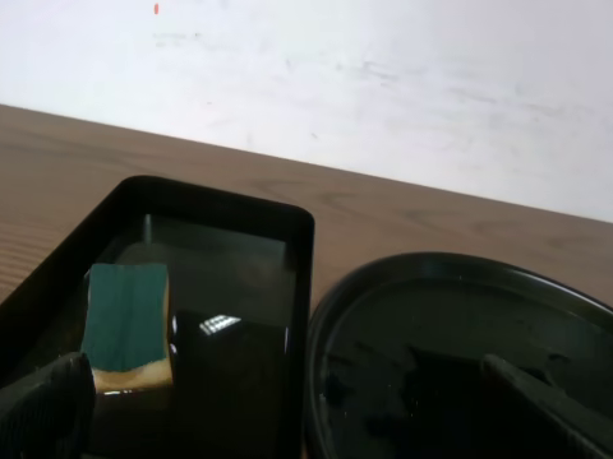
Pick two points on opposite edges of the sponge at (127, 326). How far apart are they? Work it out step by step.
True size ≈ 4.8 cm
Endpoints: (86, 328), (167, 325)
Size in pixels = sqrt((167 - 86)^2 + (328 - 325)^2) = 81 px
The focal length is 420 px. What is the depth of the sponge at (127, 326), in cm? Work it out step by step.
Depth = focal length * true size / size in pixels = 420 * 4.8 / 81 = 24.9 cm
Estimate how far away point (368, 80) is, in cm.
55.4
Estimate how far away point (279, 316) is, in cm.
33.8
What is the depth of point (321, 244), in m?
0.443
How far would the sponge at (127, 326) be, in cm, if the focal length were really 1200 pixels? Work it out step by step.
Depth = focal length * true size / size in pixels = 1200 * 4.8 / 81 = 71.1 cm
